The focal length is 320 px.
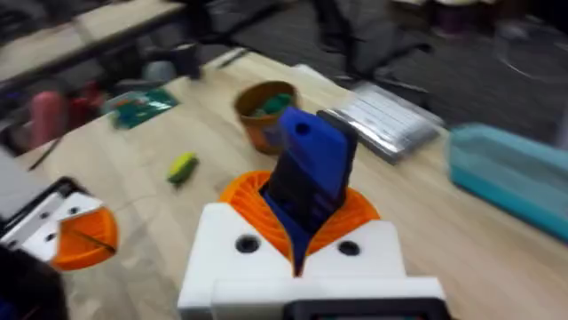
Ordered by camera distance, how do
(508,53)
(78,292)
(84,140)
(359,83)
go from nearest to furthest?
1. (78,292)
2. (84,140)
3. (359,83)
4. (508,53)

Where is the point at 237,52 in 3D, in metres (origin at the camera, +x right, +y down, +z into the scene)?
(-0.179, -0.368, 1.158)

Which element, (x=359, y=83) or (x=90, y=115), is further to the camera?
(x=359, y=83)

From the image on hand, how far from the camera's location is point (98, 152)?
819 mm

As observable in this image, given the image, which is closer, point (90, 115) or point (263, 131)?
point (263, 131)

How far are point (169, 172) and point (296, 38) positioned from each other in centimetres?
267.1

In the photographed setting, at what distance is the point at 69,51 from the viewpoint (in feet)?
6.660

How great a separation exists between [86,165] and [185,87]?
0.368 m

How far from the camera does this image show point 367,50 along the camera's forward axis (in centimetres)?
170.4

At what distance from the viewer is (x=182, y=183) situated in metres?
0.668

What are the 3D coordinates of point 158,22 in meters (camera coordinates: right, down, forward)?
(-0.847, -0.870, 2.130)

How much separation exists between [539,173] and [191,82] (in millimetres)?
920

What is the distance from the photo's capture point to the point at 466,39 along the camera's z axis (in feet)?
8.845

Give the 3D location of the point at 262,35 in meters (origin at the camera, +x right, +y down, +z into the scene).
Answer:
(-0.256, -1.216, 3.286)

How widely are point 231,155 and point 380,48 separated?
1.278m

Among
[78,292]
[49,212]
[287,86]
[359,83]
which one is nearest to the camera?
[49,212]

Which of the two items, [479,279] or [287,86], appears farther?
[287,86]

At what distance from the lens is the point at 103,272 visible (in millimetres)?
535

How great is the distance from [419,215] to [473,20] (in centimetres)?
285.5

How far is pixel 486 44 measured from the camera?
257.2 centimetres

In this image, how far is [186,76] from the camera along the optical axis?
1019 millimetres

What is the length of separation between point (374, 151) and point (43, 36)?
2.851 m

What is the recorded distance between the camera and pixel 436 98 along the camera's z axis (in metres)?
2.164
